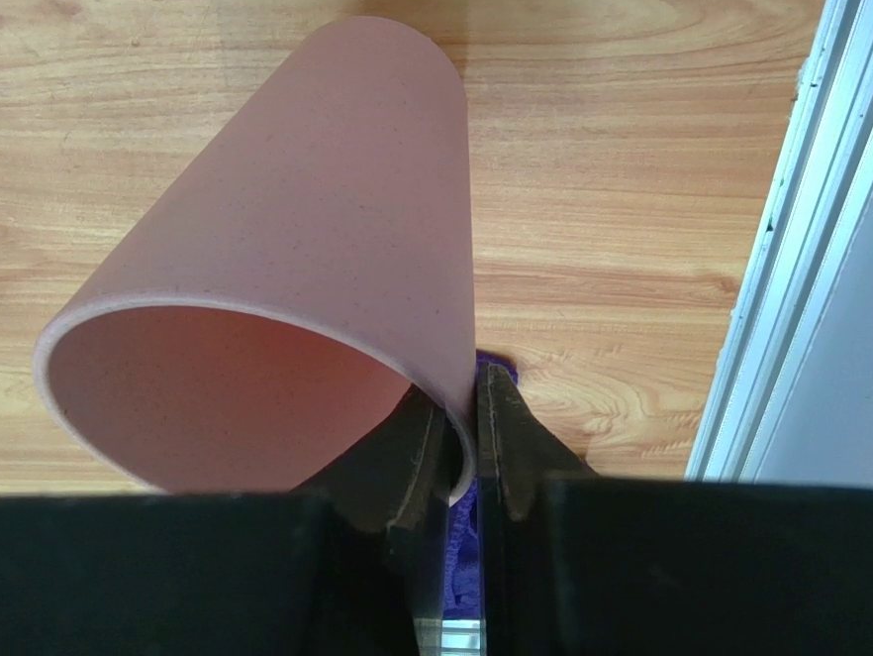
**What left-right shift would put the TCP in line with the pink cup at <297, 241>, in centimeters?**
left 3 cm

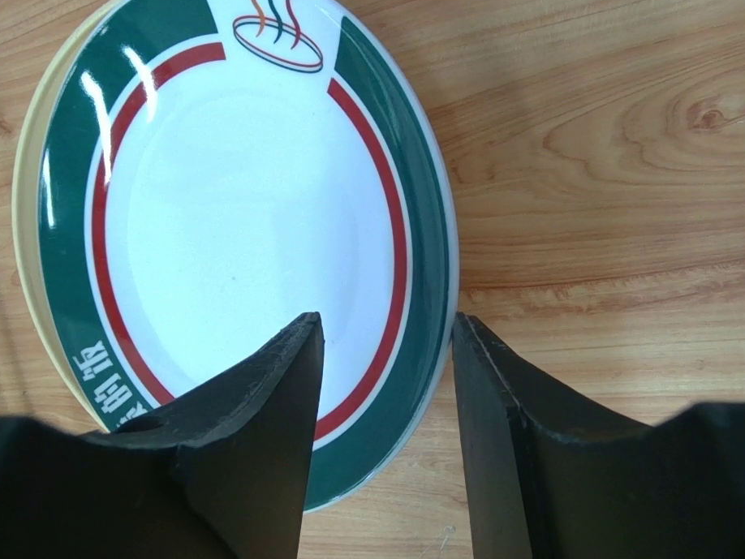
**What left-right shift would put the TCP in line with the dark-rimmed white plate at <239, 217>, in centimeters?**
left 6 cm

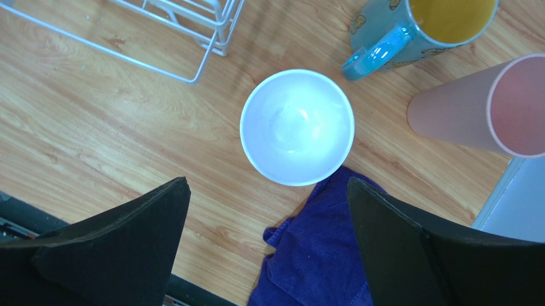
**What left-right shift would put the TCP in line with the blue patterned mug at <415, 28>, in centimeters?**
right 12 cm

